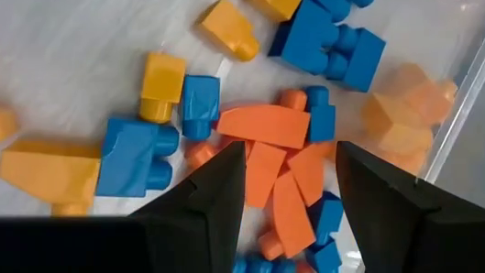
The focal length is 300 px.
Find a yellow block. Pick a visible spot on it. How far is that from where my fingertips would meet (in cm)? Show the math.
Where the fingertips would meet: pixel (290, 157), depth ≈ 10.9 cm
Yellow block: pixel (165, 66), depth ≈ 24.4 cm
Ahead = object depth - fingertip depth = 24.4 - 10.9 = 13.5 cm
Right of the fingertips ≈ -8.9 cm
Down from the fingertips ≈ -5.2 cm
Total distance = sqrt(ahead^2 + right^2 + down^2) = sqrt(13.5^2 + (-8.9)^2 + (-5.2)^2) = 17.0 cm
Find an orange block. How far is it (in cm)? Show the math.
Location: (273, 125)
Edges: (259, 141), (266, 105)
Size in pixels = sqrt((266 - 259)^2 + (141 - 105)^2) = 37 px
Real size ≈ 3.5 cm
Depth = focal length * real size / size in pixels = 300 * 3.5 / 37 = 28.4 cm
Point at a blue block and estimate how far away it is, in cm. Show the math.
Location: (138, 141)
Edges: (131, 196), (144, 122)
Size in pixels = sqrt((144 - 131)^2 + (196 - 122)^2) = 75 px
Real size ≈ 6.2 cm
Depth = focal length * real size / size in pixels = 300 * 6.2 / 75 = 24.8 cm
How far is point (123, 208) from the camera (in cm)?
27.4
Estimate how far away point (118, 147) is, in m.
0.236
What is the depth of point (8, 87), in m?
0.228
